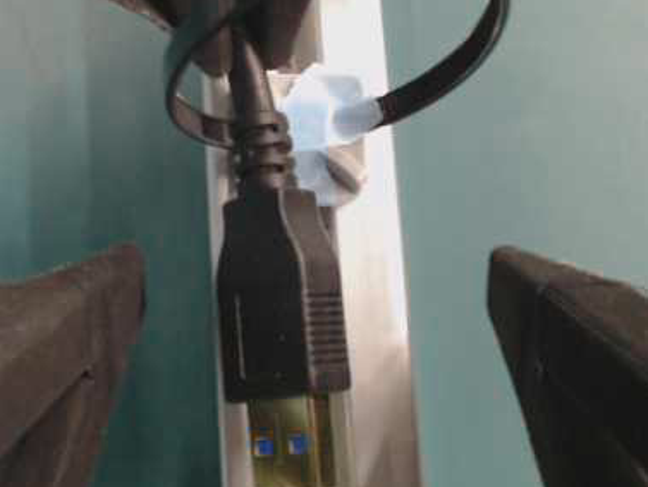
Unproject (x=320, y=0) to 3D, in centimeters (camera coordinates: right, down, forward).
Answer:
(-0.1, -3.9, 17.4)

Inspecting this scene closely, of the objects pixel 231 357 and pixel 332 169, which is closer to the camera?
pixel 231 357

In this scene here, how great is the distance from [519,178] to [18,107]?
9.3cm

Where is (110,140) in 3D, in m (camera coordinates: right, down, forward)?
(-0.039, -0.019, 0.197)

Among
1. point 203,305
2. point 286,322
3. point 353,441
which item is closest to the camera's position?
point 286,322

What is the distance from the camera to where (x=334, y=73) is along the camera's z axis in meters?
0.170

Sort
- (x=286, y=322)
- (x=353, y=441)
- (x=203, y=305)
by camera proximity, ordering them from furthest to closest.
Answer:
(x=203, y=305)
(x=353, y=441)
(x=286, y=322)

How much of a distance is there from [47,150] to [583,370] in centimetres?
11.7

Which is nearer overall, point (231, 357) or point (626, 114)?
point (231, 357)

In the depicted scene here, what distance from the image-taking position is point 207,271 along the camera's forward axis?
0.193m

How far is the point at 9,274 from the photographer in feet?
0.622

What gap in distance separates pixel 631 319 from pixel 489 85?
10.5 cm

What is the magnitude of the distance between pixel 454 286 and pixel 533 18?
0.056m

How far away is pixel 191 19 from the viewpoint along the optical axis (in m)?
0.129

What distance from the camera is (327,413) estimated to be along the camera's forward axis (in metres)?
0.145

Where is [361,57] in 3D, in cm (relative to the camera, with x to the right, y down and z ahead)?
(0.6, -2.9, 17.3)

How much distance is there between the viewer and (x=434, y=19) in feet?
0.690

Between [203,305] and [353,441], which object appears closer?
[353,441]

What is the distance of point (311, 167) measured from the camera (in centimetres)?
16.6

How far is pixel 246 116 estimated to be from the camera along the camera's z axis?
14.7 centimetres

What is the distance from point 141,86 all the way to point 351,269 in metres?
0.059

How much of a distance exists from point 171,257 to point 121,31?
44mm

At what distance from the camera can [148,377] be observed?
0.617ft
